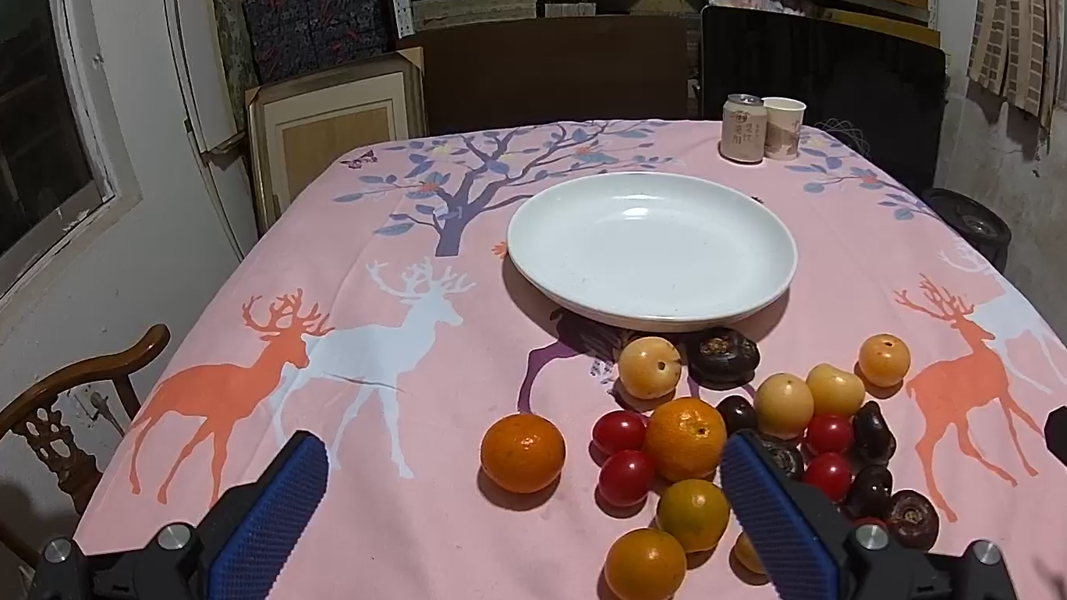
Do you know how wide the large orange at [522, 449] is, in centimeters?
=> About 4.5cm.
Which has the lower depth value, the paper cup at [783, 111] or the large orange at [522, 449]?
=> The large orange.
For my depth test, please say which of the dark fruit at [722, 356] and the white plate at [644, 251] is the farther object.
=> The white plate.
